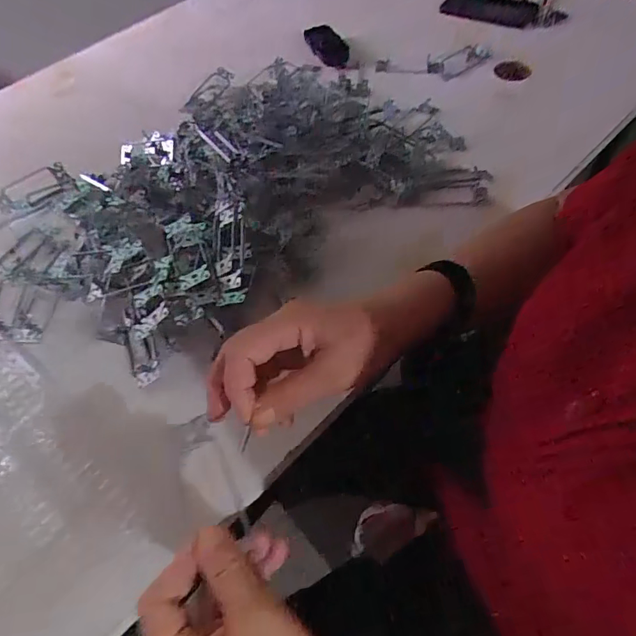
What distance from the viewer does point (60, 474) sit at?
17.49 inches

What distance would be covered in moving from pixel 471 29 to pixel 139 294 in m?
0.72

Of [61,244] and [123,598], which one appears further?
[61,244]

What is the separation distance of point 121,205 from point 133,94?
564 millimetres

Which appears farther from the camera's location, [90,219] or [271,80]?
[271,80]

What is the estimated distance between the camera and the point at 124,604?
397 millimetres

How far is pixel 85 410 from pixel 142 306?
0.397ft

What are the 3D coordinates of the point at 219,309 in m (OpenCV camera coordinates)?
(-0.110, -0.010, 0.523)

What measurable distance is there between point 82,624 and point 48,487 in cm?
12.1

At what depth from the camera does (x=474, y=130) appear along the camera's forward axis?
2.172ft

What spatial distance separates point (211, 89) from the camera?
75.0 centimetres

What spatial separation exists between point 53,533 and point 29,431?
107 millimetres

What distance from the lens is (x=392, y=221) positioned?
1.917 ft

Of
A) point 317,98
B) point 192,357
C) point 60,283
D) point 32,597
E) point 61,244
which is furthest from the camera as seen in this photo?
point 317,98

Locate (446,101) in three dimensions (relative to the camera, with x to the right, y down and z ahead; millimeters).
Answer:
(194, -325, 705)

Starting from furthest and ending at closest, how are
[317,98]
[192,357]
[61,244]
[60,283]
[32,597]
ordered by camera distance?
1. [317,98]
2. [61,244]
3. [60,283]
4. [192,357]
5. [32,597]

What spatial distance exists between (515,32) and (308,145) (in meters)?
0.44

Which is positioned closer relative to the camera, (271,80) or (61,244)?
(61,244)

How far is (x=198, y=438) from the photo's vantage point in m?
0.46

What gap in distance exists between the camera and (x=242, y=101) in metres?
0.76

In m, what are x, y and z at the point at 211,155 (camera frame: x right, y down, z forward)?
(-0.152, -0.232, 0.667)

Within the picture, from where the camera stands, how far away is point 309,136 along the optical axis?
2.067 ft

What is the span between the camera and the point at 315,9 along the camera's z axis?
1.07 meters
